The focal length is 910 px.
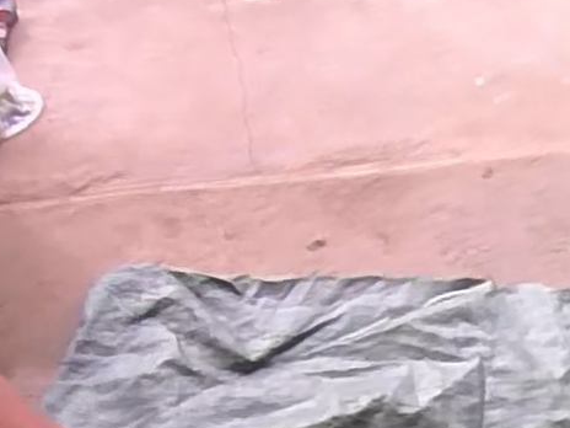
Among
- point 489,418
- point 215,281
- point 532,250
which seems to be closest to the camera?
point 489,418

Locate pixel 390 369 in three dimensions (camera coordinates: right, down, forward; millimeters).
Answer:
(121, 178, 1058)

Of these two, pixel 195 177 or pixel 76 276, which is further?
pixel 195 177

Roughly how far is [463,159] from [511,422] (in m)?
0.542

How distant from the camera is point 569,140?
4.869ft

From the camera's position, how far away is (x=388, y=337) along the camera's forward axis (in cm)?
109.5

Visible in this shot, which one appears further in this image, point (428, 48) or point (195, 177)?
point (428, 48)

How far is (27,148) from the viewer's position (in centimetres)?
138.6

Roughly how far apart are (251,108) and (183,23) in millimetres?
331

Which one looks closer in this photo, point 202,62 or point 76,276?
point 76,276

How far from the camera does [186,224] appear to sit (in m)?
1.235

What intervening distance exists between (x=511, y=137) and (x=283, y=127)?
38.1 cm

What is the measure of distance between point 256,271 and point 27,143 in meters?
0.447

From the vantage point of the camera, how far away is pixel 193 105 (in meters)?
1.495

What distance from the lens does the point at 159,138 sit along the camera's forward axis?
1427 mm

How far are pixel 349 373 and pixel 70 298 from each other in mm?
367

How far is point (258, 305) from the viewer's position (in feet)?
3.682

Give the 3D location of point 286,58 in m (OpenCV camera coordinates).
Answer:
(0.003, -0.290, 1.695)

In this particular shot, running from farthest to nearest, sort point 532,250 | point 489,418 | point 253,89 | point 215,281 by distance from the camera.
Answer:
point 253,89 > point 532,250 > point 215,281 > point 489,418

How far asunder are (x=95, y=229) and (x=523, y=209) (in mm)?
615

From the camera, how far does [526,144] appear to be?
1.481m

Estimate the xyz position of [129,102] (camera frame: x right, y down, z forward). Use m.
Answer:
(-0.256, -0.183, 1.500)

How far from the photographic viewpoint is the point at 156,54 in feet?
5.439
